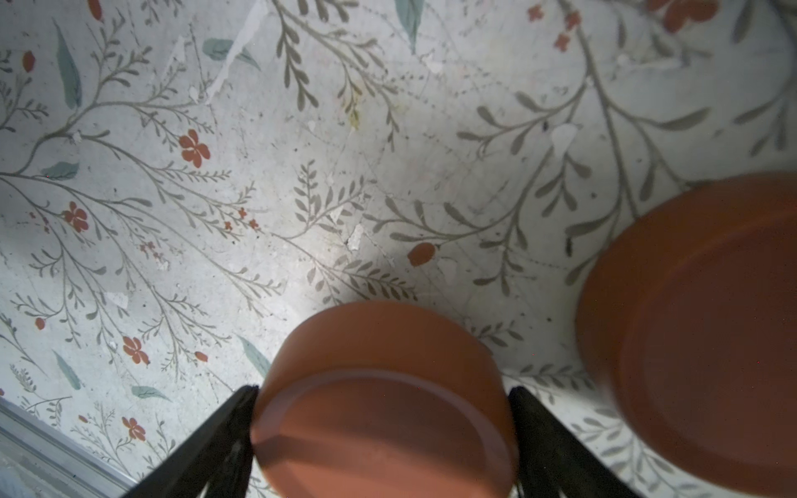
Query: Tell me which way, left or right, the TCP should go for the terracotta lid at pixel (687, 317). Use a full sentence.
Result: In this image, the terracotta lid at pixel (687, 317) sits on the gripper's right.
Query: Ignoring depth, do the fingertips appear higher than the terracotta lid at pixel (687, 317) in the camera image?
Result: No.
